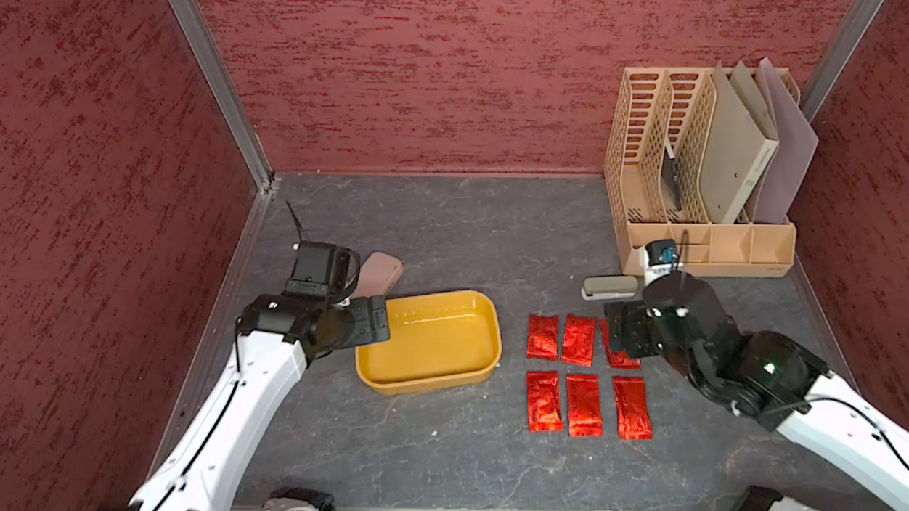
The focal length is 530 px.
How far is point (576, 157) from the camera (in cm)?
123.8
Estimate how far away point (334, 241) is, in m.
1.112
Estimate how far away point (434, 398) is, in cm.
89.8
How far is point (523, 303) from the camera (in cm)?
102.8
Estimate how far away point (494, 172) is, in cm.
127.6
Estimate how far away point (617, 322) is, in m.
0.672
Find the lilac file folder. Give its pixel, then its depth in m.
(779, 194), 1.028 m
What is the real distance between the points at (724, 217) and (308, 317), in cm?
80.5
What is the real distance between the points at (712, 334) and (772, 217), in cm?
64.4
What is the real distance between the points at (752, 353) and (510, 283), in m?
0.579
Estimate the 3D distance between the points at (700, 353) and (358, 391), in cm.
60.8
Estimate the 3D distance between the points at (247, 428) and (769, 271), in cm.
95.9
